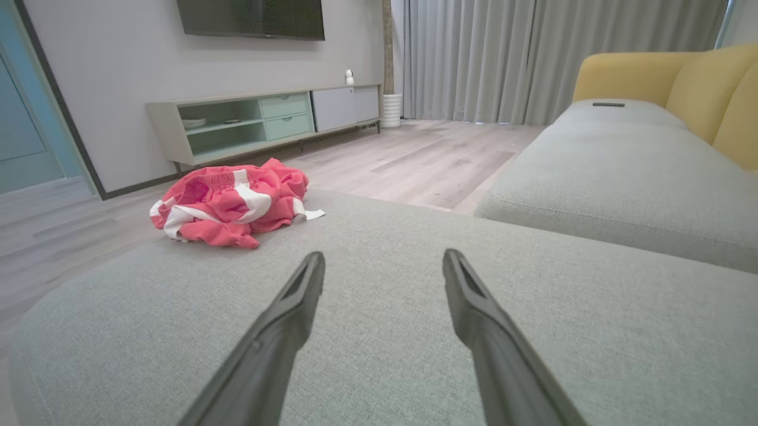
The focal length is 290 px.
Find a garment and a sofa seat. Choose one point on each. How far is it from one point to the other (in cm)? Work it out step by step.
Garment: pixel (230, 202), depth ~ 37.4 cm
Sofa seat: pixel (619, 181), depth ~ 57.1 cm
Difference across the image ~ 67.7 cm
Depth difference = 57.1 - 37.4 = 19.7 cm
Straight-line distance = sqrt(difference across the image**2 + depth difference**2) = sqrt(67.7**2 + 19.7**2) = 70.5 cm
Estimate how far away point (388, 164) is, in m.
2.107
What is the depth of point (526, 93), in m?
3.271
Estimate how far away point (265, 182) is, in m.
0.444
